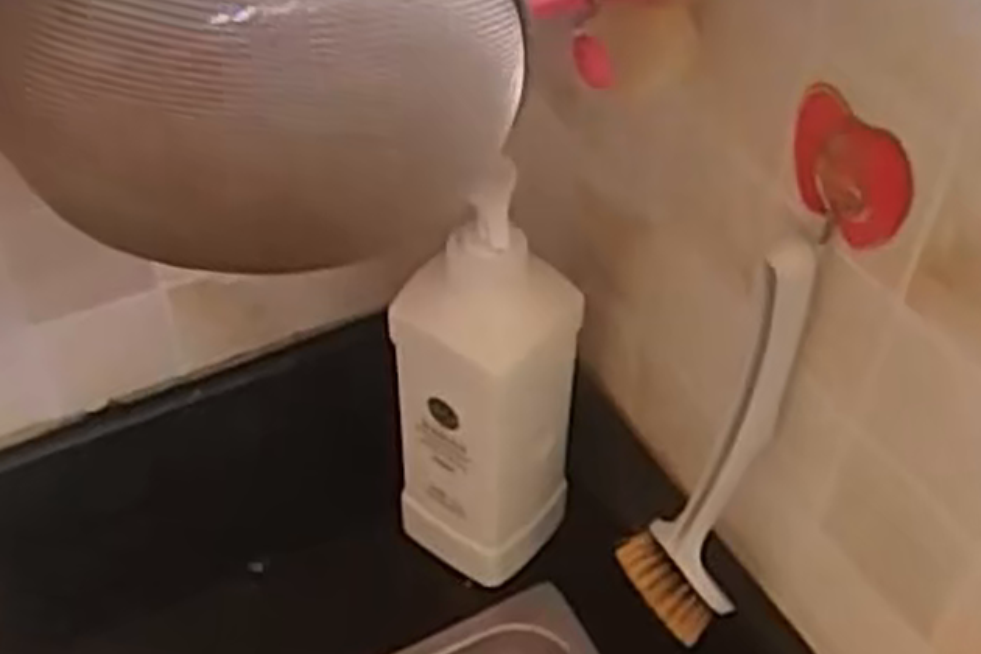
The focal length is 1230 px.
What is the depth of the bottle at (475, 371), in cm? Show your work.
Opposite edges: (505, 157), (462, 575)
Real span ≈ 23.3 cm
Span in pixels = √((505 − 462)² + (575 − 157)²) = 420 px
Distance = focal length × real span ÷ span in pixels = 1230 × 23.3 ÷ 420 = 68.2 cm
